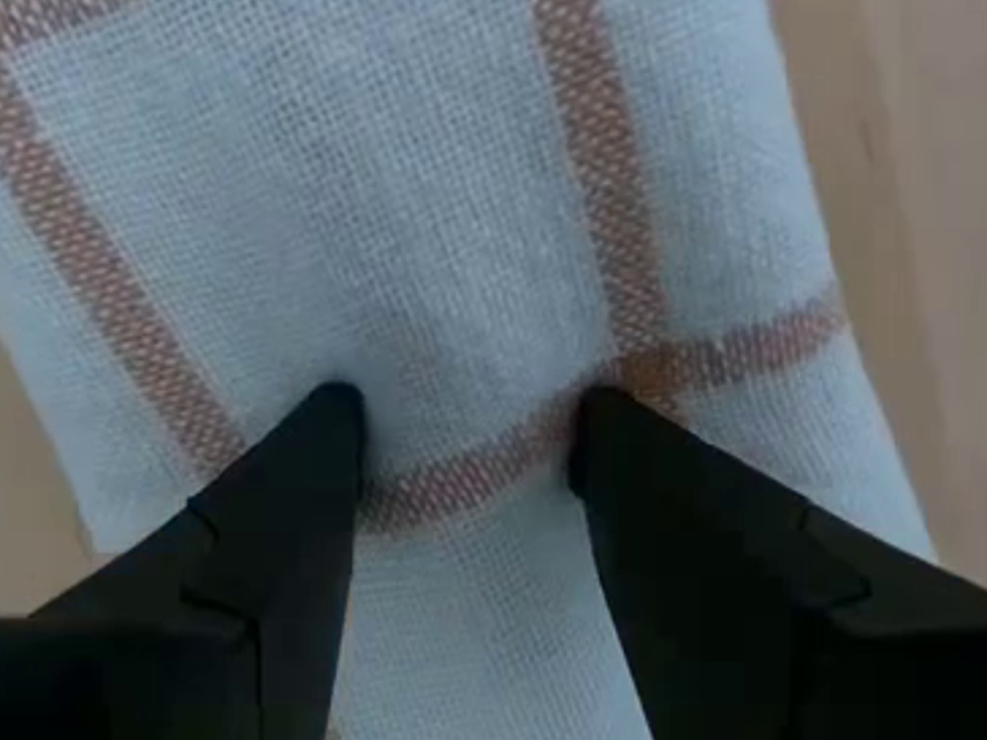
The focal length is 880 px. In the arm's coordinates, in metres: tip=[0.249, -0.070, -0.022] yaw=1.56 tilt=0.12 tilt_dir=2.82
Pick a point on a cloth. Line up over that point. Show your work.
Cloth: at (326, 55)
Spot straight below the gripper: (474, 433)
Gap right in the image: about -0.017 m
Gap up in the image: about 0.045 m
Image right, in the arm's axes = (cos(yaw), sin(yaw)) = (cos(1.56), sin(1.56)) = (0.011, 1.000)
Image up, in the arm's axes = (-sin(yaw), cos(yaw)) = (-1.000, 0.011)
Move = gap right * image right + gap up * image up = -0.017 * (0.011, 1.000) + 0.045 * (-1.000, 0.011) = (-0.045, -0.017) m
New position = tip + move = (0.249, -0.070) + (-0.045, -0.017) = (0.204, -0.087) m
Length of the move = sqrt((-0.045)^2 + (-0.017)^2) = 0.048 m
Lined up before moving (within 0.02 m)? 0.048 >= 0.02, so no
